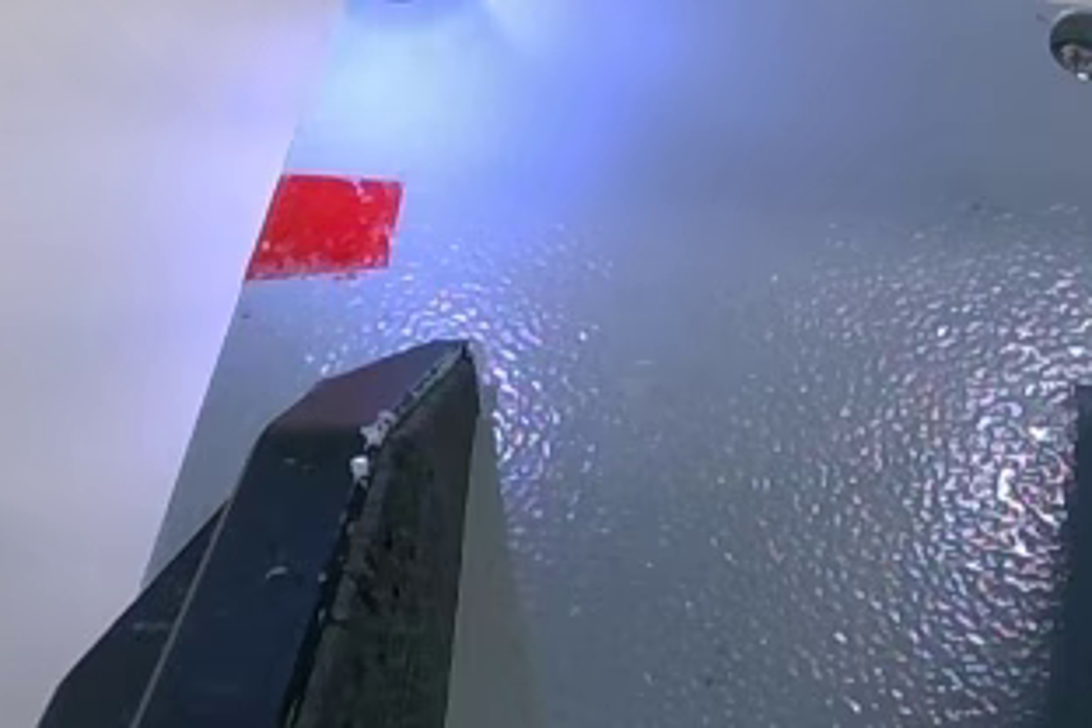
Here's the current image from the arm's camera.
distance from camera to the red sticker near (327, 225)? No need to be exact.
Roughly 4 inches
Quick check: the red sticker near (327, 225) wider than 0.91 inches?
Nope
